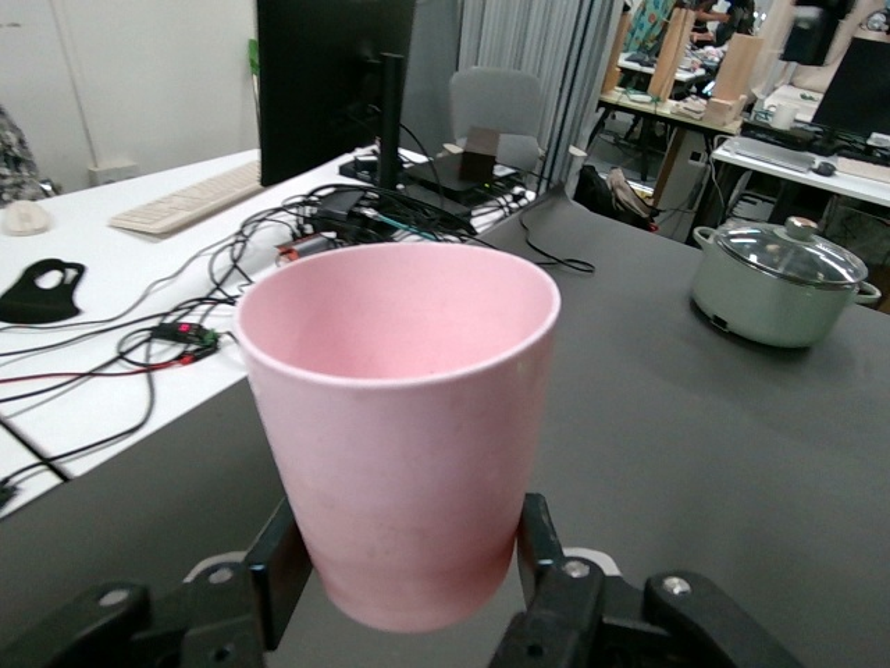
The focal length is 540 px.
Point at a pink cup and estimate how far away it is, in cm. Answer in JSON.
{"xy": [397, 358], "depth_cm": 15.3}
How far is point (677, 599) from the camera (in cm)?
10.1
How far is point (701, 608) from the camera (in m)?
0.098
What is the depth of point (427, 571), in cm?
11.5
